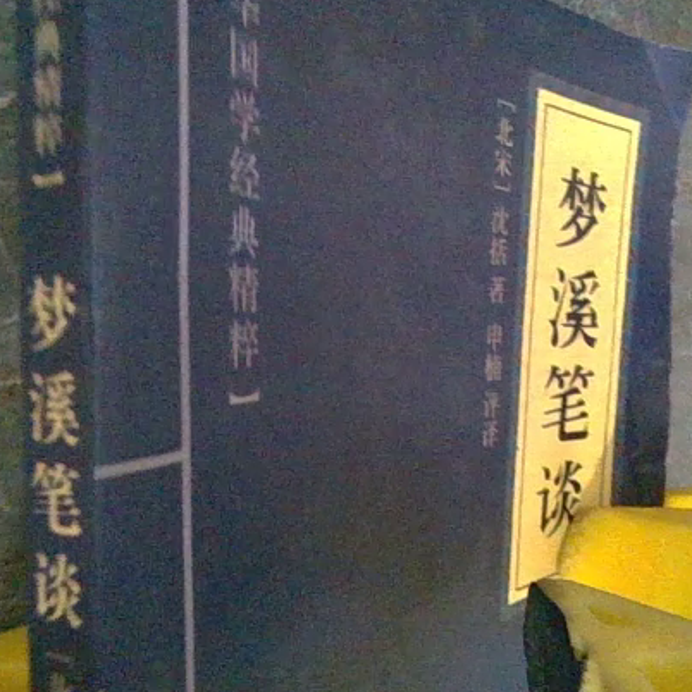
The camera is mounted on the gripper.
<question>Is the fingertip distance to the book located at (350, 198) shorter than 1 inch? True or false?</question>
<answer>false</answer>
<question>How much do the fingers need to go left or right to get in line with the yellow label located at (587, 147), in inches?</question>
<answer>right: 1.8 inches</answer>
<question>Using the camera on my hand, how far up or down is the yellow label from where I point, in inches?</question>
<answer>up: 2.1 inches</answer>
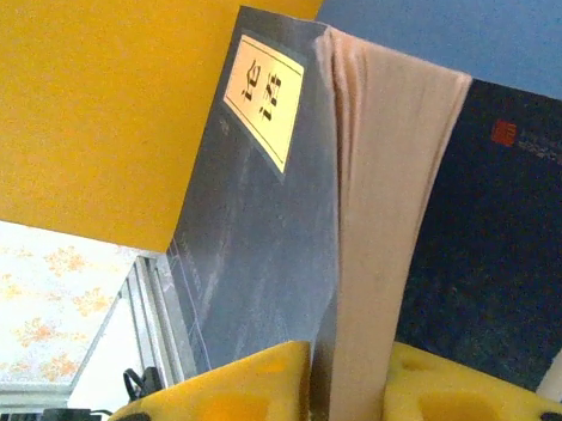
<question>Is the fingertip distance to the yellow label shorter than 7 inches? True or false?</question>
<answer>true</answer>
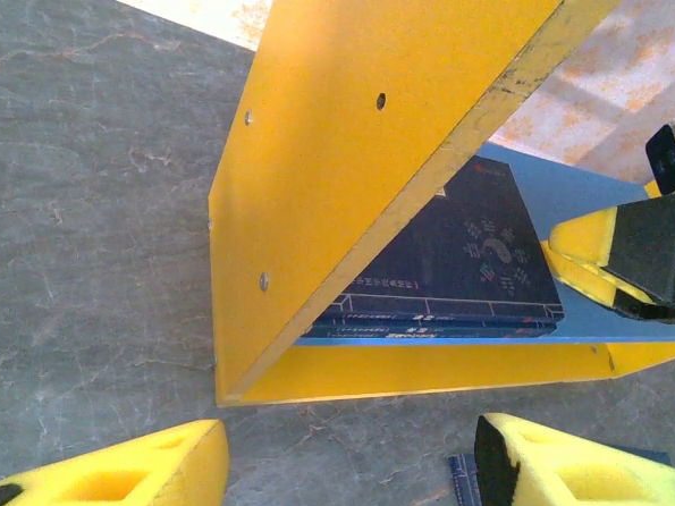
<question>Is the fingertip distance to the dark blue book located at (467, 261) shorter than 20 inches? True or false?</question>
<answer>true</answer>
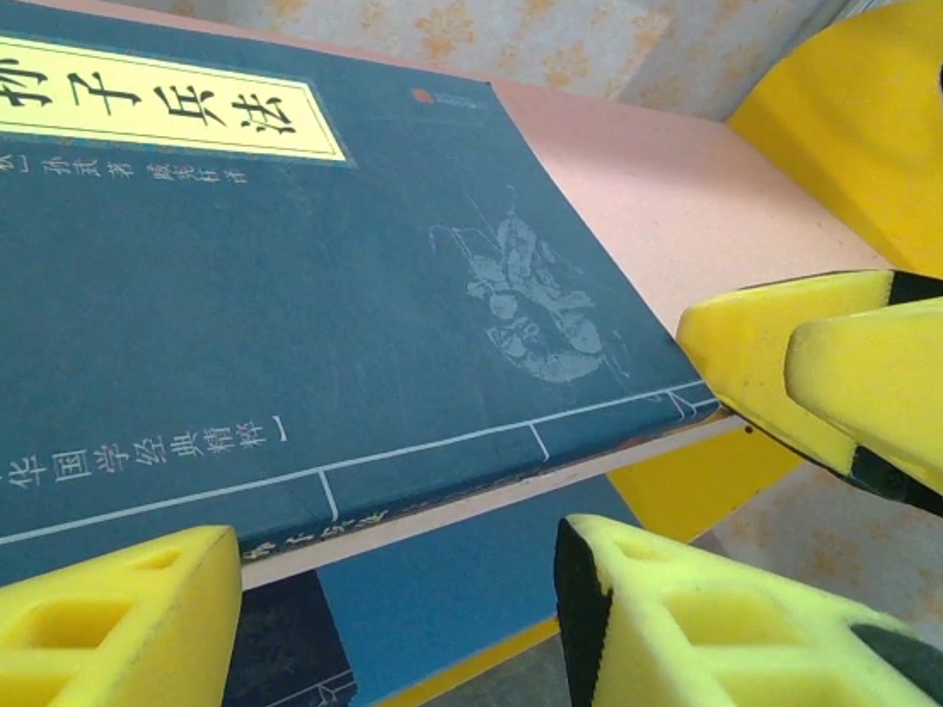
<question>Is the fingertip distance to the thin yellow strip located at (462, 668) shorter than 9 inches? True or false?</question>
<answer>false</answer>
